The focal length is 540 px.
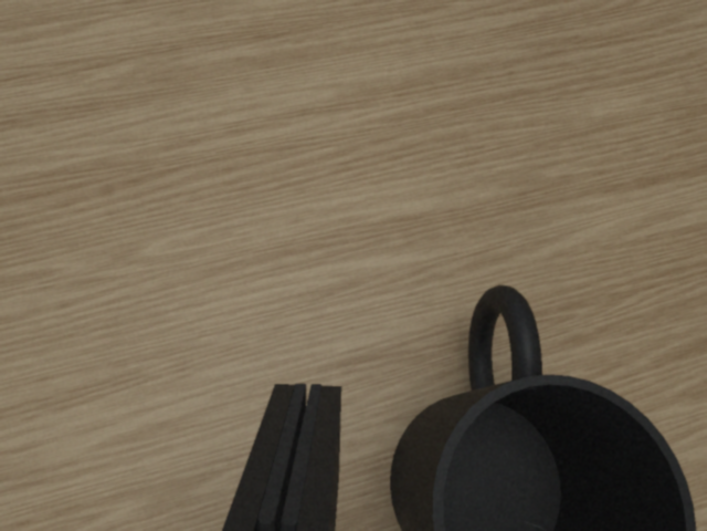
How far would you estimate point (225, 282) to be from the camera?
250 mm

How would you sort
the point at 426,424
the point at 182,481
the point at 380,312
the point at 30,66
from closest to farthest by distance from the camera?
the point at 426,424
the point at 182,481
the point at 380,312
the point at 30,66

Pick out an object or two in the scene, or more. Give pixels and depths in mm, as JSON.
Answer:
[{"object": "mug", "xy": [534, 448], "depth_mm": 235}]

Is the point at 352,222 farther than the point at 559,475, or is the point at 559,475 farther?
the point at 352,222

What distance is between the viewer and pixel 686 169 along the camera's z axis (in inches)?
11.27

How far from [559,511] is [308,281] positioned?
146mm

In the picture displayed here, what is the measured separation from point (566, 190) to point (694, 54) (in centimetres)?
12.2

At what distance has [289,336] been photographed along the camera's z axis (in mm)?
245

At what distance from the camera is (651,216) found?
0.277m

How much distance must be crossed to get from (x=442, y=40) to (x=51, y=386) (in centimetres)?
25.9

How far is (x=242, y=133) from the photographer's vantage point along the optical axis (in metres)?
0.273

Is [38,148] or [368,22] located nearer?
[38,148]

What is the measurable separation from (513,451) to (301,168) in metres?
0.164

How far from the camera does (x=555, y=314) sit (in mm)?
257

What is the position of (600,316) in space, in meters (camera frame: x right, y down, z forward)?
(0.118, 0.025, 0.259)

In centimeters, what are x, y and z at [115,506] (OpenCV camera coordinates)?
(-9.7, 9.7, 22.0)

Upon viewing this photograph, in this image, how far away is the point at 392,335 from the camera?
9.78 inches

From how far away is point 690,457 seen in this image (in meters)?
0.243
